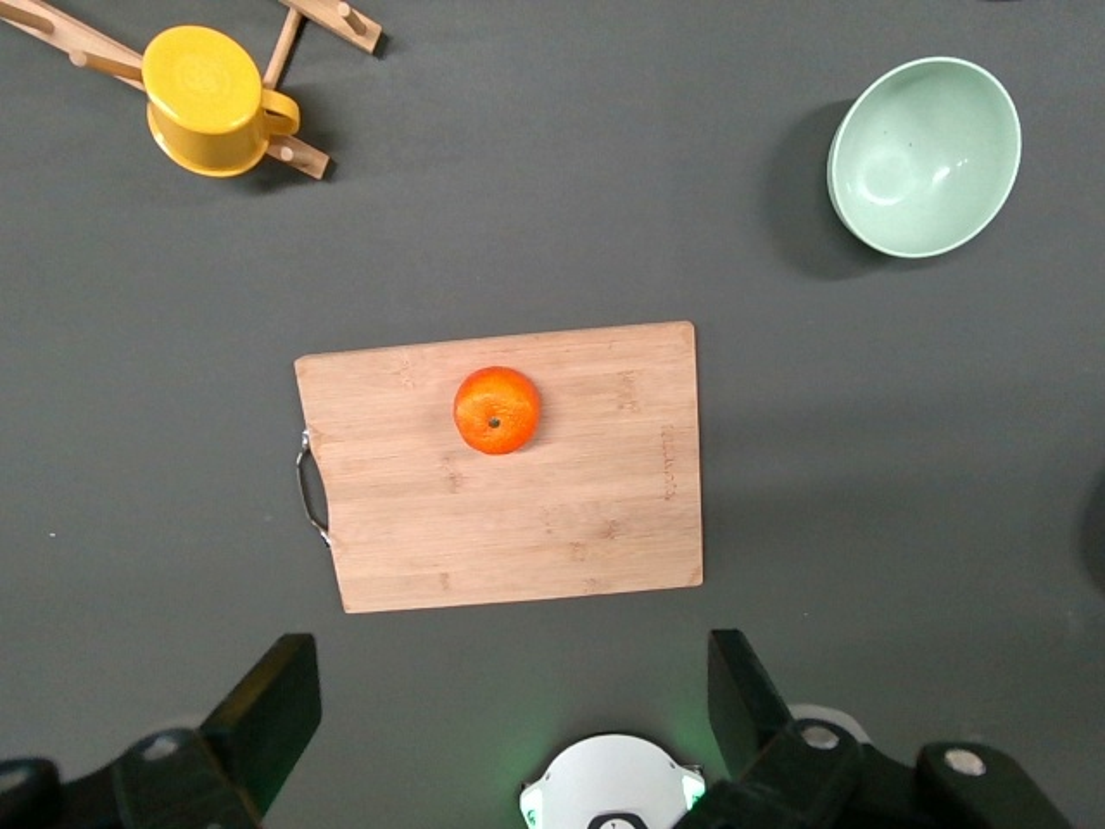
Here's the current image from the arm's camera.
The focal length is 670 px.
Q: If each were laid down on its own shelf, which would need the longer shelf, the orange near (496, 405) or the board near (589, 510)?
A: the board
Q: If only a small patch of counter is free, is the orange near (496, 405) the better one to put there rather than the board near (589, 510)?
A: yes
